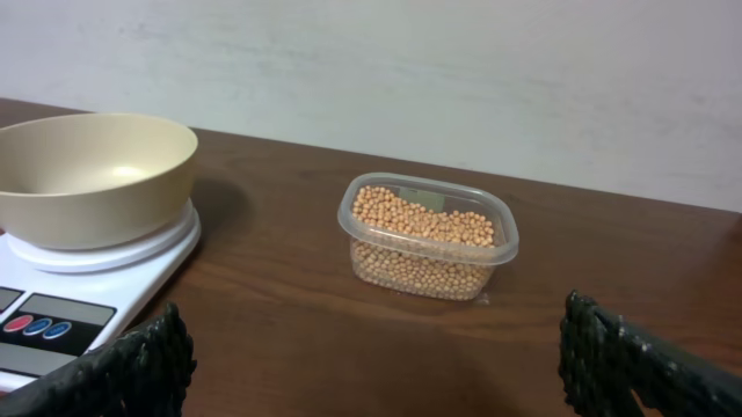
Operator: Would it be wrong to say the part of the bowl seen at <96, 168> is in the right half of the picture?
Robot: Yes.
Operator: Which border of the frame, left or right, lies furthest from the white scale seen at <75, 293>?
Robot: Right.
